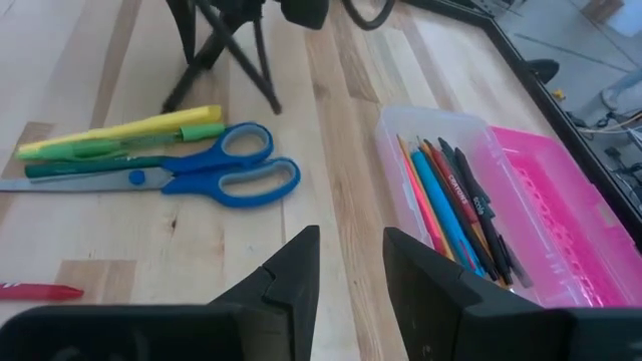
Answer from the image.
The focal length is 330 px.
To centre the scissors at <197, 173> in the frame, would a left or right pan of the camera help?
left
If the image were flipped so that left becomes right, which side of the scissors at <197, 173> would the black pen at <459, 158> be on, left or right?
left
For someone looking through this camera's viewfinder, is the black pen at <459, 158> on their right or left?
right
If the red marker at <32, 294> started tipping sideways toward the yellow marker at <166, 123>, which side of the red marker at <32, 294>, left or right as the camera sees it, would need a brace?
right
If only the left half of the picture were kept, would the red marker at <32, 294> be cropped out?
no
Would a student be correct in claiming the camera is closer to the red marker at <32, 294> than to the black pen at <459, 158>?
yes
